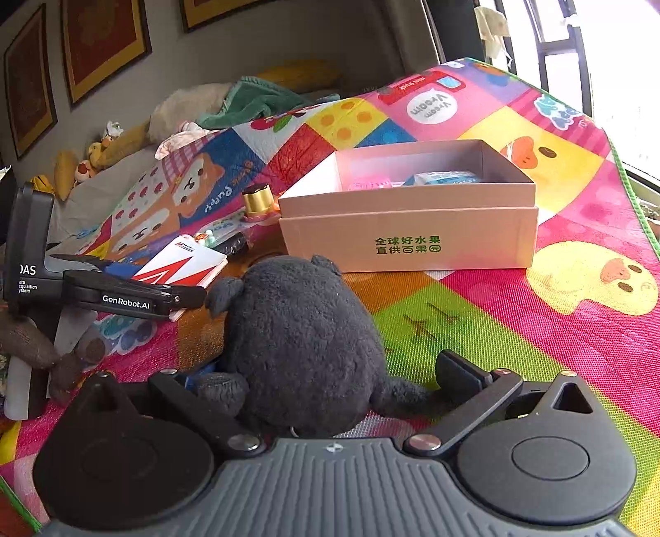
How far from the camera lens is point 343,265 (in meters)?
0.25

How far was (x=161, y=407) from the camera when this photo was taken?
7.3cm

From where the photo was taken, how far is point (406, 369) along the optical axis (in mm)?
159

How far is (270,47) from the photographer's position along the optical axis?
1010 mm

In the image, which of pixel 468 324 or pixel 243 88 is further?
pixel 243 88

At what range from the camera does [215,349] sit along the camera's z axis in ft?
0.66

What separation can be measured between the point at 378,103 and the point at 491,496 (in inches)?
20.42

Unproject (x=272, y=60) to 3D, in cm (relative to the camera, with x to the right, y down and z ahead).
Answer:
(-26.0, -92.0, 103.2)

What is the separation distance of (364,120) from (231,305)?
42.3 cm

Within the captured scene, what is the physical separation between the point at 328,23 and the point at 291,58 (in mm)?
226

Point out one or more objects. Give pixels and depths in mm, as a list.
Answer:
- quilted cartoon play mat (536, 330): 157 mm

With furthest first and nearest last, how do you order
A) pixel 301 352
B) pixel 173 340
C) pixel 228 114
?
pixel 228 114 → pixel 173 340 → pixel 301 352

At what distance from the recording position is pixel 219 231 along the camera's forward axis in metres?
0.42

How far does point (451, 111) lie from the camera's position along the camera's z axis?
16.22 inches

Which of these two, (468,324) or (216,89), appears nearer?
(468,324)

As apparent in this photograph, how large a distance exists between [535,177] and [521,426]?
0.41 metres

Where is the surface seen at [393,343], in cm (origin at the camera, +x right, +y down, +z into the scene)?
(3.6, 3.7, 17.9)

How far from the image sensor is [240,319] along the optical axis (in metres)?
0.12
